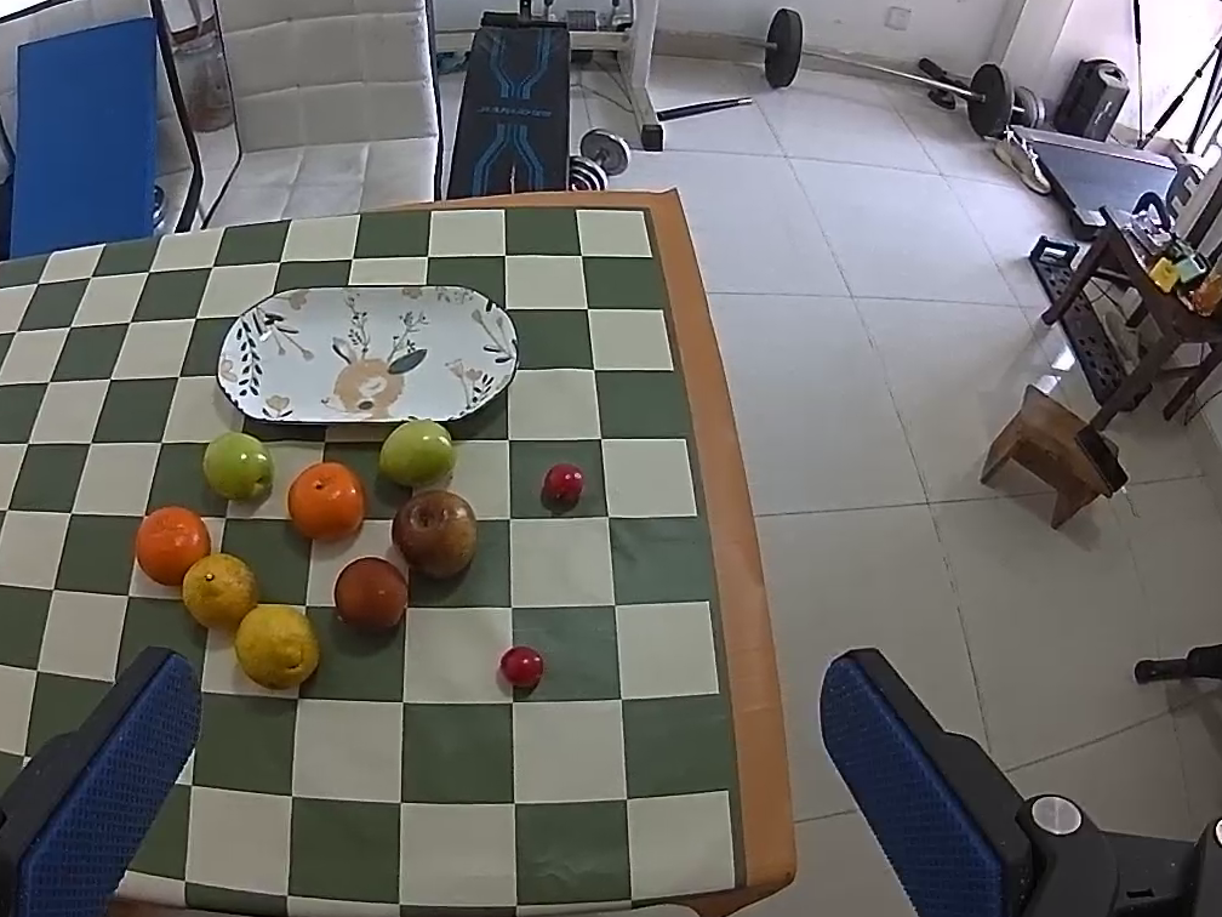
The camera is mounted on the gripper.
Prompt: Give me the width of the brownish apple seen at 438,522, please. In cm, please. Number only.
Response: 6

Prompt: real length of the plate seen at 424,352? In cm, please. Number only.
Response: 27

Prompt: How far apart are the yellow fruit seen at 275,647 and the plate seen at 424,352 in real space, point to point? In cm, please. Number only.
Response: 30

